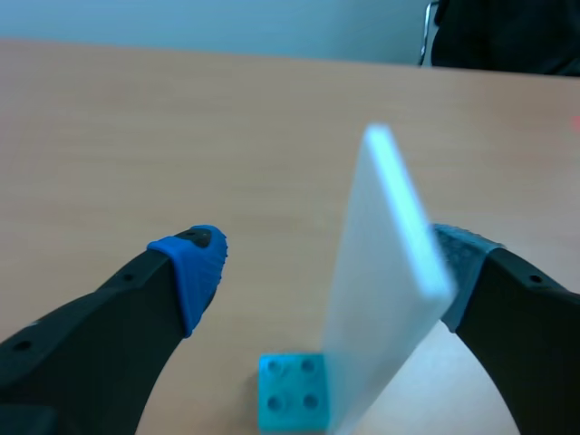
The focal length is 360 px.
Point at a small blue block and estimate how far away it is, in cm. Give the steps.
Pixel: (293, 393)
Edge pixels: (258, 392), (327, 392)
Size in the image = 327 − 258 = 69 px
Physical size ≈ 3.2 cm
Distance from the camera = focal length × physical size ÷ size in the image = 360 × 3.2 ÷ 69 = 16.7 cm
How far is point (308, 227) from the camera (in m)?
0.258
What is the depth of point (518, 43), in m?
0.602
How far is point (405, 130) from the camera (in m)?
0.343
